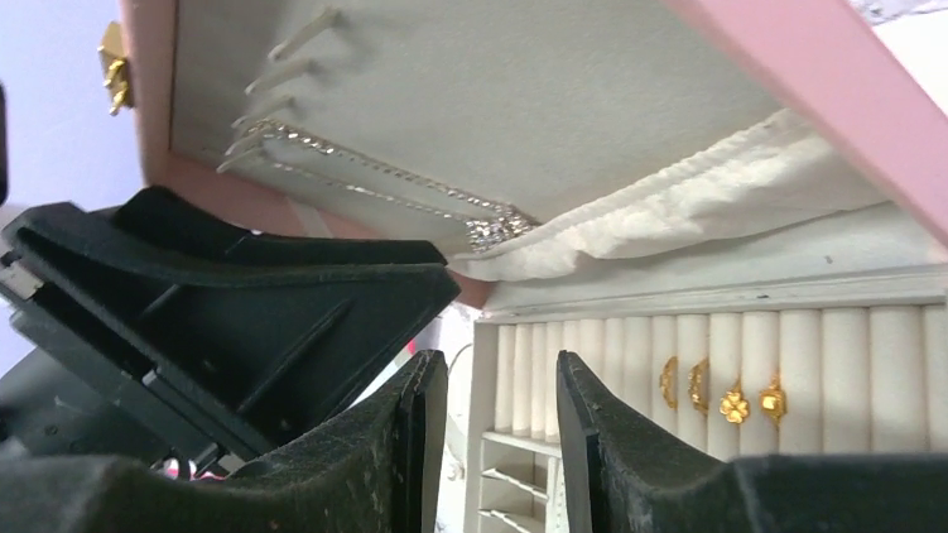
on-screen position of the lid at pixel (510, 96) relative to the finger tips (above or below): above
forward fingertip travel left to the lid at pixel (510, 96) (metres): 0.05
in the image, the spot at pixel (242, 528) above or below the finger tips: below
